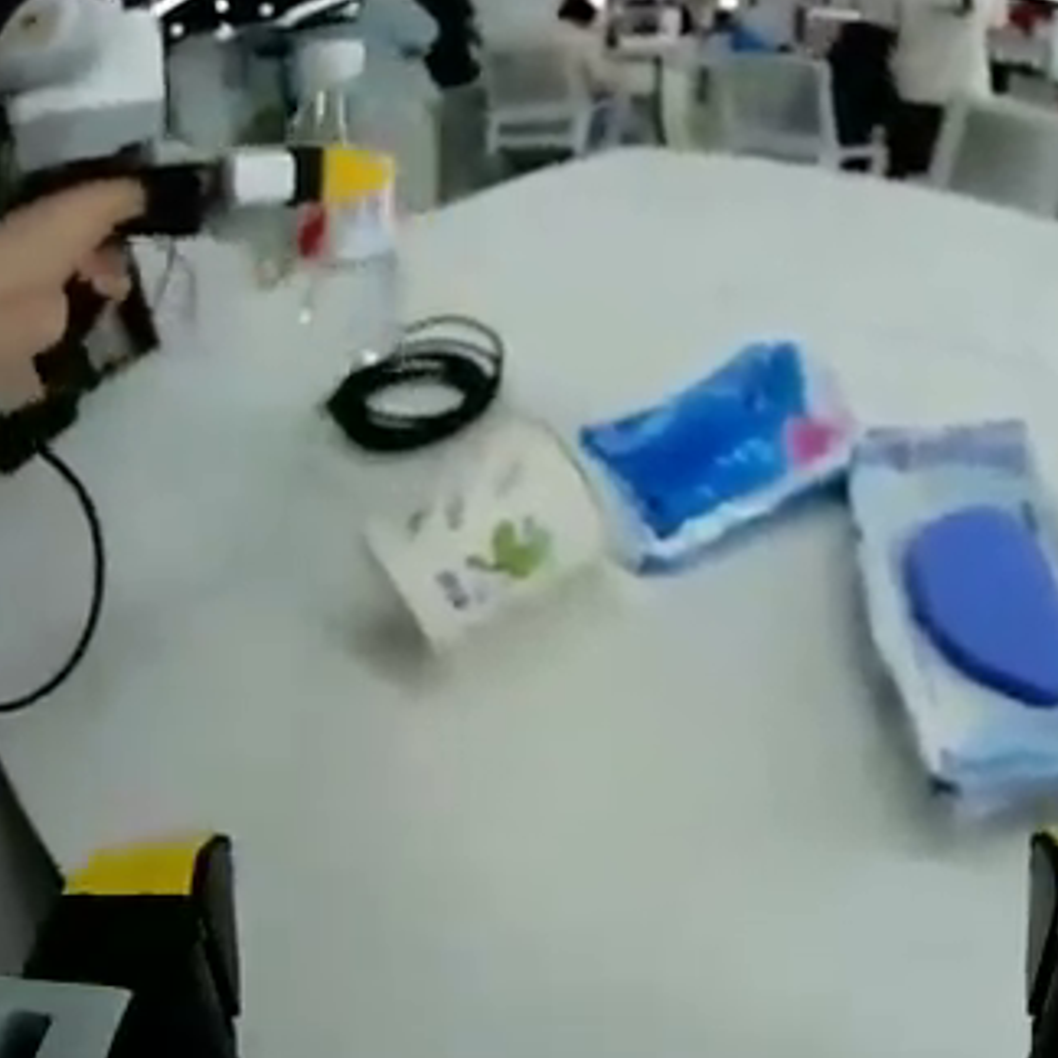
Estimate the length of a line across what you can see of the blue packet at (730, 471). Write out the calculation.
True span ~ 7.2 cm
Endpoints: (688, 387), (757, 524)
Apparent span = sqrt((757 - 688)**2 + (524 - 387)**2) = 153 px
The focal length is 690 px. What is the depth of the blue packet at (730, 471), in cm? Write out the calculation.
Distance = focal length * true span / apparent span = 690 * 7.2 / 153 = 32.5 cm
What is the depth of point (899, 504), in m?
0.303
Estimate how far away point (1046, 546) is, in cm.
27.7
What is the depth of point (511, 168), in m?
2.815
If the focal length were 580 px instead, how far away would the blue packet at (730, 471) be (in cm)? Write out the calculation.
Distance = focal length * true span / apparent span = 580 * 7.2 / 153 = 27.3 cm
